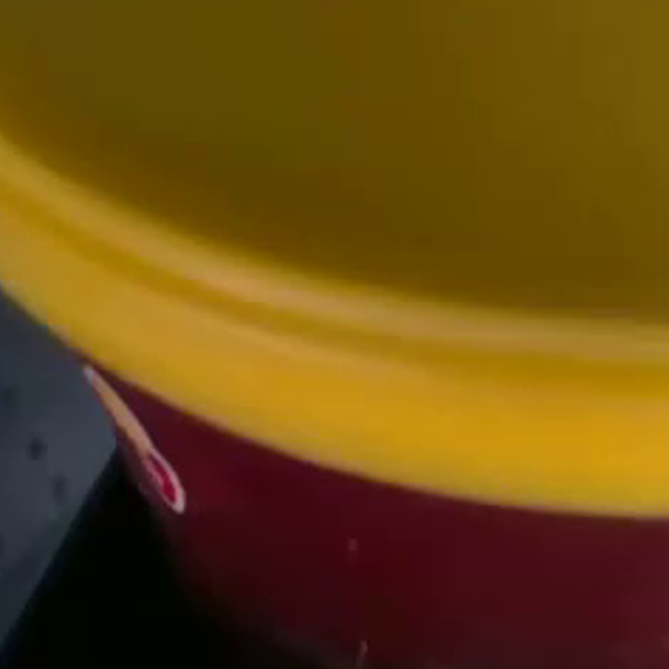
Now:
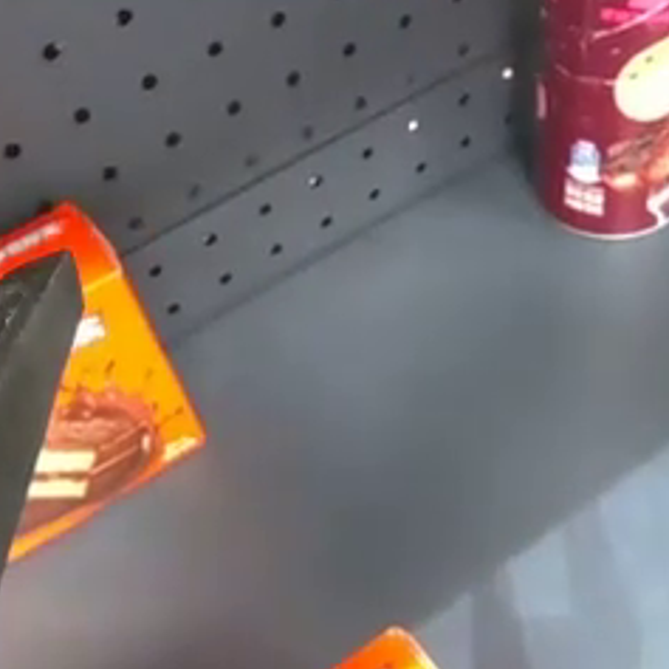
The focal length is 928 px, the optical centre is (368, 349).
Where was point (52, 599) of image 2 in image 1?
out of view
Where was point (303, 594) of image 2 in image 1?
out of view
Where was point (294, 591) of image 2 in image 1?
out of view
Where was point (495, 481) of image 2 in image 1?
out of view
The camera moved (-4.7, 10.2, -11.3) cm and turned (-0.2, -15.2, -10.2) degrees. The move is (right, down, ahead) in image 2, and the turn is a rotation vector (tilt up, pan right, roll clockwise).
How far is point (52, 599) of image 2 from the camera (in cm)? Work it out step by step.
In image 1: out of view, so can't triangulate
Estimated depth ≈ 30.4 cm
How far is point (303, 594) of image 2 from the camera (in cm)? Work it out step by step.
In image 1: out of view, so can't triangulate
Estimated depth ≈ 29.7 cm
